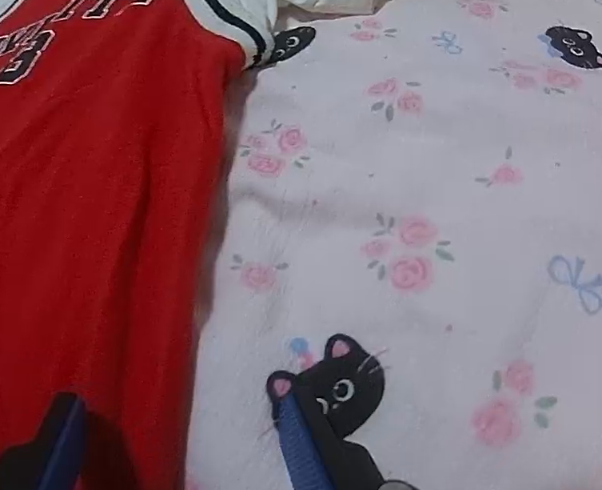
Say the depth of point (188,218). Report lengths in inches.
5.9 inches
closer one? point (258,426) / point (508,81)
point (258,426)
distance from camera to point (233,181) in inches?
6.5 inches
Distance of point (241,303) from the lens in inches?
5.6 inches
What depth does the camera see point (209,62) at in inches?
7.3 inches
